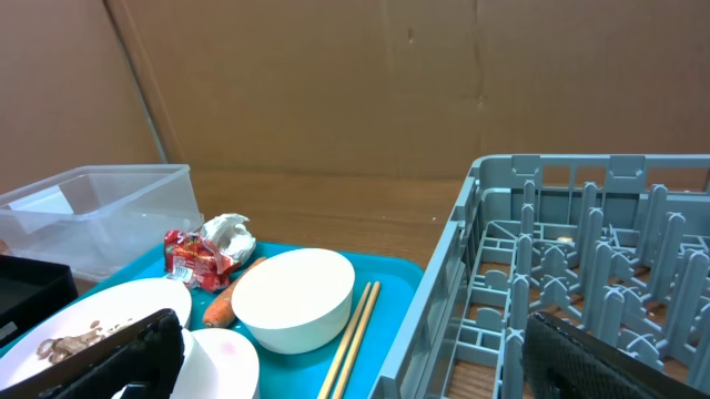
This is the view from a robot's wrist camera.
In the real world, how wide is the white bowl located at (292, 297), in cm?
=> About 11.2 cm.
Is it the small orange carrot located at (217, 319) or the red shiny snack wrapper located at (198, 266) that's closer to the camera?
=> Closer: the small orange carrot
